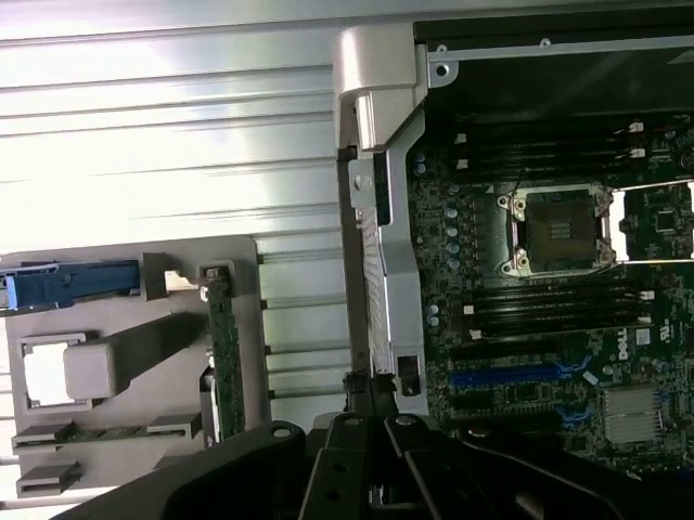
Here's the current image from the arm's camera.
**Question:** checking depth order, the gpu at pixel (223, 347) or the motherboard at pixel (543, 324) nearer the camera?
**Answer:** gpu

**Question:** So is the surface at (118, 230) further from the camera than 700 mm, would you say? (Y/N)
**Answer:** N.

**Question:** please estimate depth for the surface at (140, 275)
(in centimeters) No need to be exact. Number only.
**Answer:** 33

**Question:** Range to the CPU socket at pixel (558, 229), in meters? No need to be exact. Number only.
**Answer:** 0.35

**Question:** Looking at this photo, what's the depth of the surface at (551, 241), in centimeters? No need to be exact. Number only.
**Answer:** 35

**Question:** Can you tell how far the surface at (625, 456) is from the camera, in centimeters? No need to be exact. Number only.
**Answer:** 36

